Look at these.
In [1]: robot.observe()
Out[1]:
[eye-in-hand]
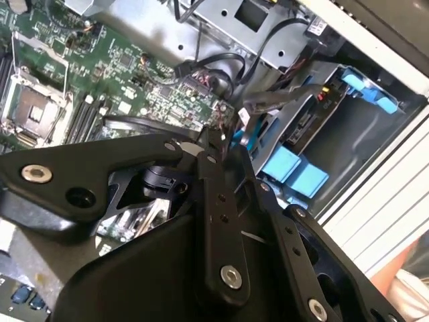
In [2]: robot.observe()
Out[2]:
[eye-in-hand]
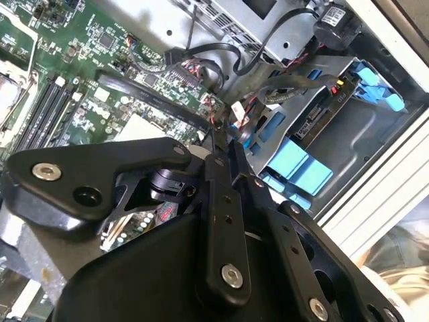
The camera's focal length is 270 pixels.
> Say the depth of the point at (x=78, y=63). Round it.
Around 0.28 metres
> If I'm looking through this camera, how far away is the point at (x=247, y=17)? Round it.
Around 0.22 metres
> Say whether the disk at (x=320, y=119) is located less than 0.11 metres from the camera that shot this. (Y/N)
N
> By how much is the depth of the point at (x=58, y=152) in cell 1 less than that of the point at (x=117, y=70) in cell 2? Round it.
0.21 metres
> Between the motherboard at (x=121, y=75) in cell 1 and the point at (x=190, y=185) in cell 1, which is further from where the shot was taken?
The motherboard at (x=121, y=75) in cell 1
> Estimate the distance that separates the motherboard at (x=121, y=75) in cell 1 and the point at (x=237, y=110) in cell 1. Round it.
Around 0.15 metres
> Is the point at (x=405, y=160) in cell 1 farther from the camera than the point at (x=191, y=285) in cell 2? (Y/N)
Y
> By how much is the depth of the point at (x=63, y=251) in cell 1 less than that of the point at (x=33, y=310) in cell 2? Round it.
0.21 metres
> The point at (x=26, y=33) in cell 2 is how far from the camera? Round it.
Around 0.27 metres
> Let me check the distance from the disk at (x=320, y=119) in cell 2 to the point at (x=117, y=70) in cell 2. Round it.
Around 0.22 metres
